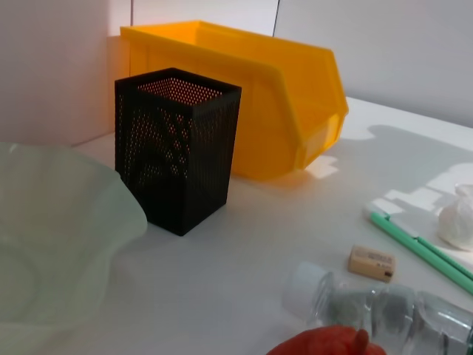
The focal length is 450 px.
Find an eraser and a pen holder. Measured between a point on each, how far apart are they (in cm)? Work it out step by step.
Eraser: at (371, 263), depth ≈ 33.7 cm
Pen holder: at (178, 148), depth ≈ 32.9 cm
Offset across the image ≈ 16.7 cm
Depth offset = 33.7 - 32.9 = 0.8 cm
Straight-line distance = √(offset across the image² + depth offset²) = √(16.7² + 0.8²) = 16.7 cm
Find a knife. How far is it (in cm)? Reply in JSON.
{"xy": [421, 248], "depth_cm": 36.8}
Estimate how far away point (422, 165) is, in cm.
55.0
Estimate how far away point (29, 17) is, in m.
0.382
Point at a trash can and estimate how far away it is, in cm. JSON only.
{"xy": [251, 97], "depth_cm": 41.7}
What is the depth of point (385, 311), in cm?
24.7
